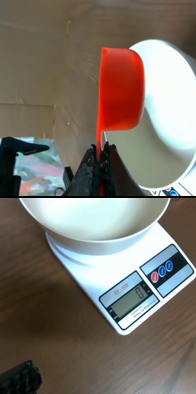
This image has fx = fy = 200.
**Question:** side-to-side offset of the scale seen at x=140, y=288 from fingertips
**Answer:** 1.8 cm to the right.

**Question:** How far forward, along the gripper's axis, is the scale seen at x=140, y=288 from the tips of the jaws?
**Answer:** 18.6 cm.

